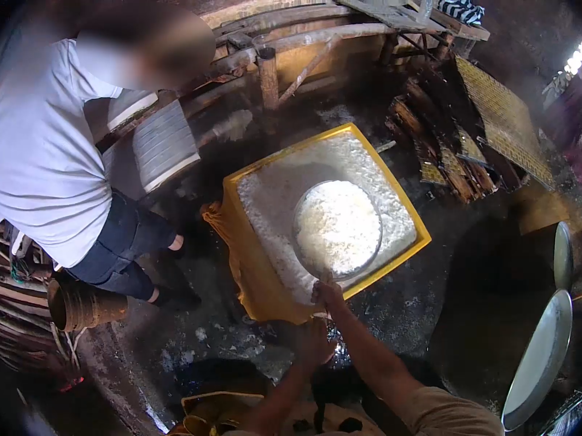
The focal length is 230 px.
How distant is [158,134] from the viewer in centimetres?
83.6

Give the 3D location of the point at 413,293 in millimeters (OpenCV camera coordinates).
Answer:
(765, 472, 1201)

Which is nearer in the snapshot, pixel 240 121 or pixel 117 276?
pixel 117 276

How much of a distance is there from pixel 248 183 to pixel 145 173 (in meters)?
0.47

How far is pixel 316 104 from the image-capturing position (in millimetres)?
1501

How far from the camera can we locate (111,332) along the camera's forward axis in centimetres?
114.9

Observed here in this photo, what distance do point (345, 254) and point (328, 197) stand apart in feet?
0.58

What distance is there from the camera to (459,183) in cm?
71.5

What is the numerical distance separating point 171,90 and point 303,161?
1.788 ft

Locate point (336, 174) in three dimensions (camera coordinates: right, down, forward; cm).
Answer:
(16.1, -15.4, 77.9)

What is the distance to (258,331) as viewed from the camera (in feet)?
3.88

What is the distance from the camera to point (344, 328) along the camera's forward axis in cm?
47.5

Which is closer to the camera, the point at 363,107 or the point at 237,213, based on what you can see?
the point at 237,213

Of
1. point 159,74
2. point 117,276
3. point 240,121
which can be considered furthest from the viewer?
point 240,121

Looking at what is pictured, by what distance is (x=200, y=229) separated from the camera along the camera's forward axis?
1.34 meters

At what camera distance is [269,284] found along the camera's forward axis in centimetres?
70.9

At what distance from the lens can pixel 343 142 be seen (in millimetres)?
820

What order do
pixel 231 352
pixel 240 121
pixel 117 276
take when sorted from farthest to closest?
pixel 231 352 > pixel 240 121 > pixel 117 276

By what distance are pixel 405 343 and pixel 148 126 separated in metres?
1.85

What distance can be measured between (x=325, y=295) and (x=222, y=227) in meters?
0.48

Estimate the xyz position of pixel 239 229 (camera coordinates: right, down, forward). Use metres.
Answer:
(-0.181, 0.041, 0.772)

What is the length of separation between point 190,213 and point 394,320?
1.44 meters

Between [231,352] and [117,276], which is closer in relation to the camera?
[117,276]
